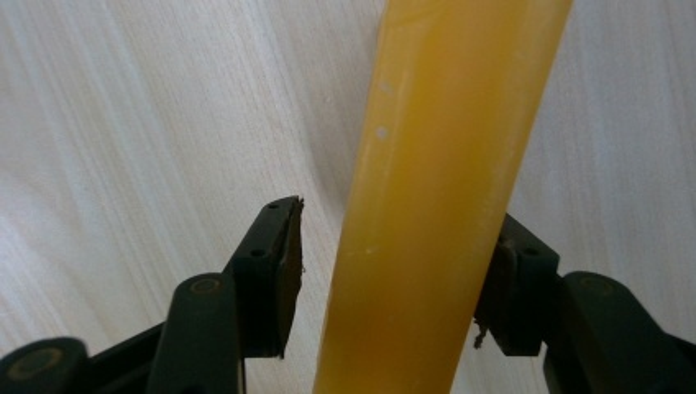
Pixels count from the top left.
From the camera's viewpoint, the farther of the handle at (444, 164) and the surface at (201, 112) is the surface at (201, 112).
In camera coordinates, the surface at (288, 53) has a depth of 12.6 cm.
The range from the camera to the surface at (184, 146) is 13.6 cm.
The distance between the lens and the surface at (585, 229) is 13.1 cm.
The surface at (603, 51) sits 11.8 cm from the camera.
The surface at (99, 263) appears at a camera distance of 15.0 cm.
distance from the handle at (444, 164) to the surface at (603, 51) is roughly 9.8 cm
